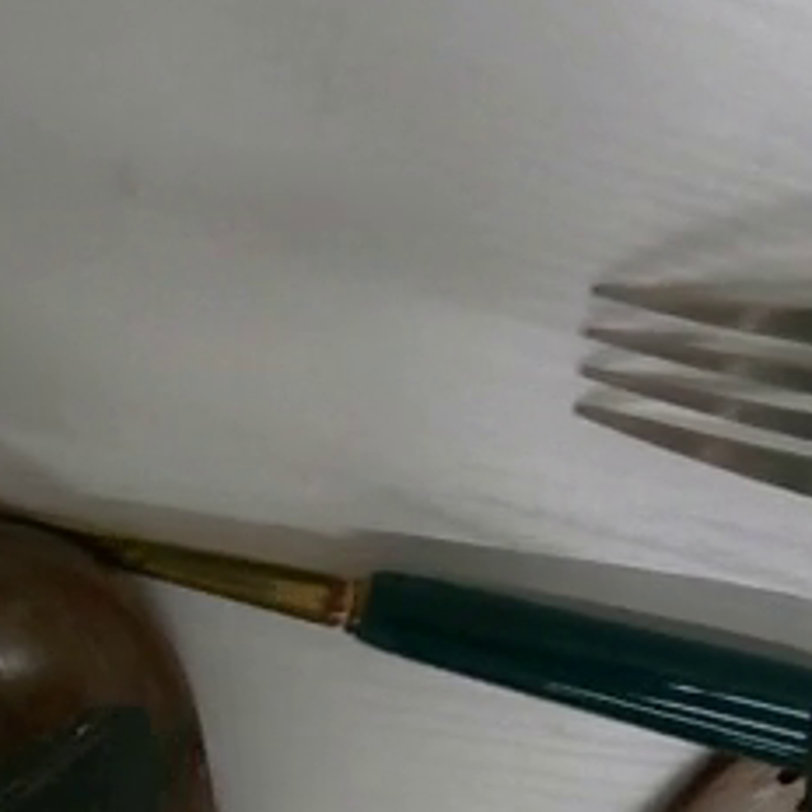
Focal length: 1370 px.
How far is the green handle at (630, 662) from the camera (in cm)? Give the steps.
Actual span: about 1.4 cm
Edge pixels: (617, 718), (641, 623)
Span in pixels = sqrt((641 - 617)^2 + (718 - 623)^2) = 98 px
Depth = focal length * actual span / span in pixels = 1370 * 1.4 / 98 = 19.6 cm
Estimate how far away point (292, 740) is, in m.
0.202
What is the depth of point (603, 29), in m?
0.164
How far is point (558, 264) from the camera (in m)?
0.176
